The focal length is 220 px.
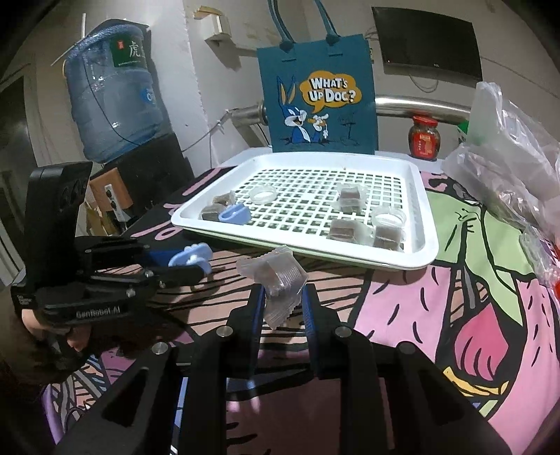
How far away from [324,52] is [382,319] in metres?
0.507

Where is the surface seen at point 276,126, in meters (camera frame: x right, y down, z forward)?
(-0.013, -0.270, 0.490)

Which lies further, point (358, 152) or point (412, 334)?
point (358, 152)

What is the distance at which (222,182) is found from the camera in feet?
1.141

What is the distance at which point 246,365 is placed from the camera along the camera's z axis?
0.210ft

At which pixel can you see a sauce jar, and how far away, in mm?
(424, 138), 376 mm

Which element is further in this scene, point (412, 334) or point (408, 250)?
point (408, 250)

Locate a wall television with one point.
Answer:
[427,42]

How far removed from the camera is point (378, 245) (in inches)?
7.10

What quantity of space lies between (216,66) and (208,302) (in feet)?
2.145

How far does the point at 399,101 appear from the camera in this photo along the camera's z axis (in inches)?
15.90

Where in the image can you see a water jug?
(114,102)

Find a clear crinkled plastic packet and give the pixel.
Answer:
[280, 284]

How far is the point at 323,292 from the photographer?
0.182 meters

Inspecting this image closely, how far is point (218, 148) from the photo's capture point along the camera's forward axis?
58.1 cm

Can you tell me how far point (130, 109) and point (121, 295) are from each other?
1.681 feet

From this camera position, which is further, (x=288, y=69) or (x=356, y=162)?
(x=288, y=69)

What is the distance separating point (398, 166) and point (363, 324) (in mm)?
284

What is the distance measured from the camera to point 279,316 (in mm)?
123

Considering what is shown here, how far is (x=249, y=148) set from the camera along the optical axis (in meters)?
0.660

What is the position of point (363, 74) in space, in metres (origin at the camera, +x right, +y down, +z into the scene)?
(0.171, -0.336, 0.333)
